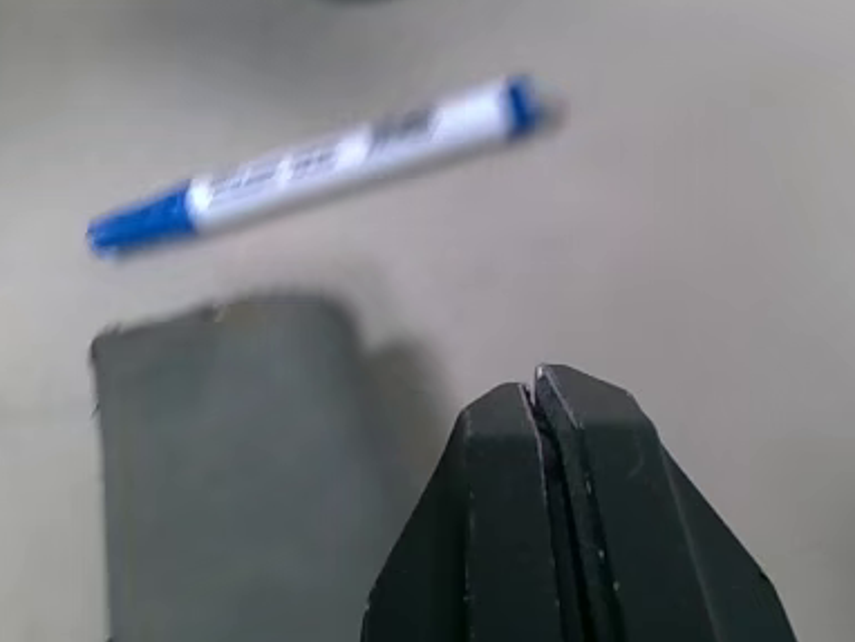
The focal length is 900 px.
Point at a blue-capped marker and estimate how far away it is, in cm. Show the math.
Location: (495, 112)
Edges: (89, 240), (536, 100)
Size in pixels = √((536 − 89)² + (240 − 100)²) = 468 px
Physical size ≈ 12.5 cm
Depth = focal length × physical size ÷ size in pixels = 900 × 12.5 ÷ 468 = 24.0 cm
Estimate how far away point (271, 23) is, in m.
0.287
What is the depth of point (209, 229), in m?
0.238
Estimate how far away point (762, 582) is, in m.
0.069
